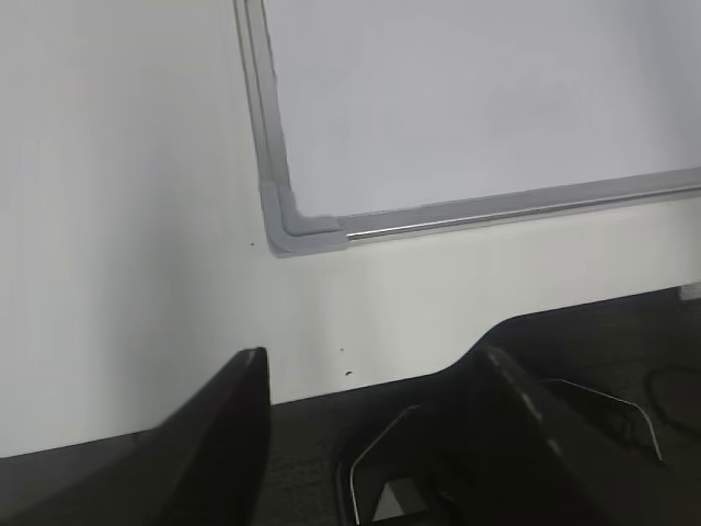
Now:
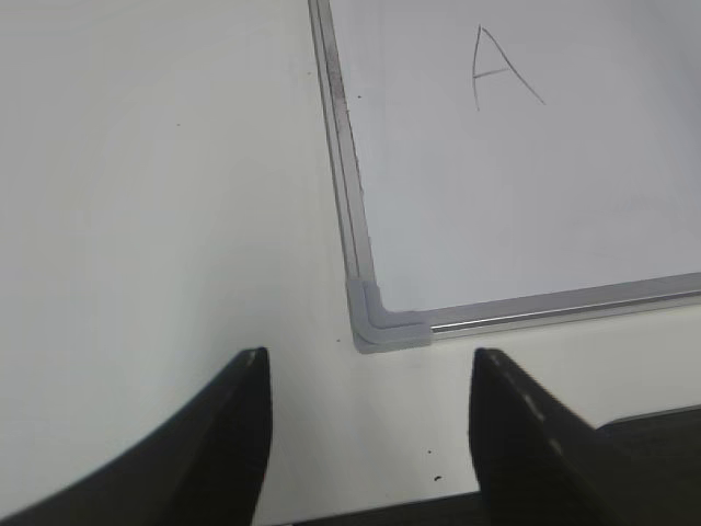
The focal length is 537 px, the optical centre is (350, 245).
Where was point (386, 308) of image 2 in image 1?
[301, 213]
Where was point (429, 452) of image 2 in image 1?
[342, 349]
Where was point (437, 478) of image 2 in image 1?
[348, 373]
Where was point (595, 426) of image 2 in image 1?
[490, 323]
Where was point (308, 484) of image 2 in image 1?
hidden
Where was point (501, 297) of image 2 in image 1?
[416, 202]
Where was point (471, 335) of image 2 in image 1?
[385, 241]
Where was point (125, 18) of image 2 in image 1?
out of view
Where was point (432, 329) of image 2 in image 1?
[347, 237]
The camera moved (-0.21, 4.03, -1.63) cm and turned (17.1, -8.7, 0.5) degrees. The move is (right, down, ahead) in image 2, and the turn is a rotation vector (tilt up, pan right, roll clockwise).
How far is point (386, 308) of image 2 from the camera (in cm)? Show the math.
In image 1: (301, 213)
Lens distortion: small
Corrected for the turn = (301, 213) rotated by (-17.1, 8.7, -0.5) degrees = (384, 376)
Parallax in y = 376 - 308 = 68 px
Pixels from centre = 376 - 245 = 131 px
Depth = (focal length * move down - pixels from centre * move ahead) / parallax = (537 * 4.03 - 131 * (-1.63)) / 68 = (2164.11 - (-213.53)) / 68 = 2377.64 / 68 = 35.0 cm
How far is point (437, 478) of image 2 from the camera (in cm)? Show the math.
In image 1: (348, 373)
Lens distortion: small
Corrected for the turn = (348, 373) rotated by (-17.1, 8.7, -0.5) degrees = (438, 564)
Parallax in y = 564 - 478 = 86 px
Pixels from centre = 564 - 245 = 319 px
Depth = (focal length * move down - pixels from centre * move ahead) / parallax = (537 * 4.03 - 319 * (-1.63)) / 86 = (2164.11 - (-519.97)) / 86 = 2684.08 / 86 = 31.2 cm
